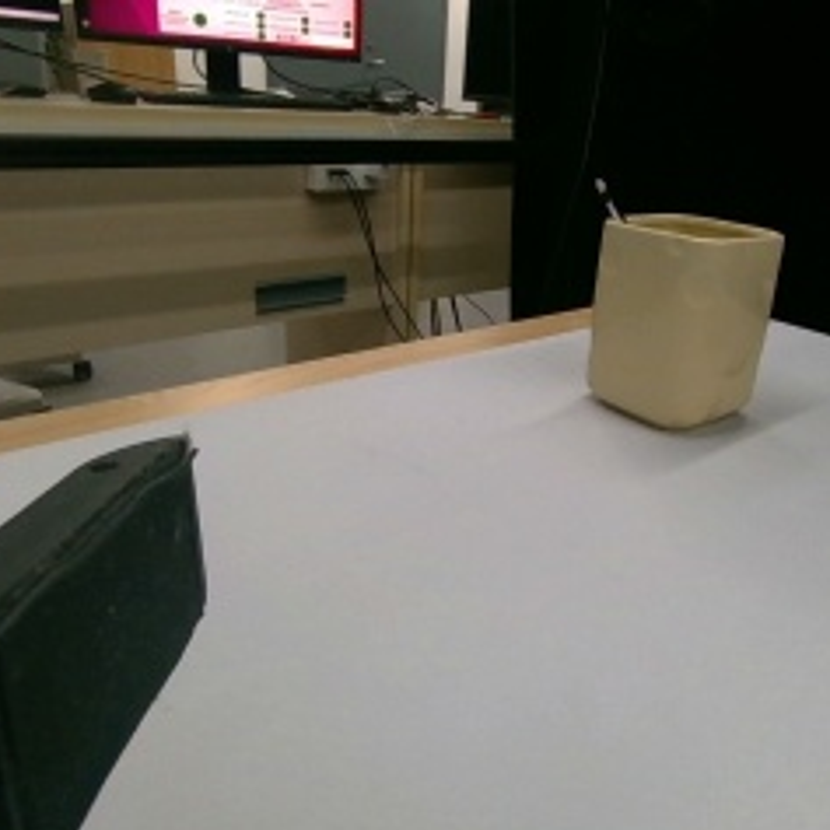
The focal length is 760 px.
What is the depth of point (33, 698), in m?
0.061
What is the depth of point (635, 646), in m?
0.262
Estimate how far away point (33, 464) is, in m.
0.359
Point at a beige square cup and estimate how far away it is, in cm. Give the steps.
Pixel: (688, 267)
Edges: (594, 307), (763, 335)
Apparent size = sqrt((763 - 594)^2 + (335 - 307)^2) = 171 px
True size: about 9.6 cm
Distance = focal length * true size / apparent size = 760 * 9.6 / 171 = 42.7 cm
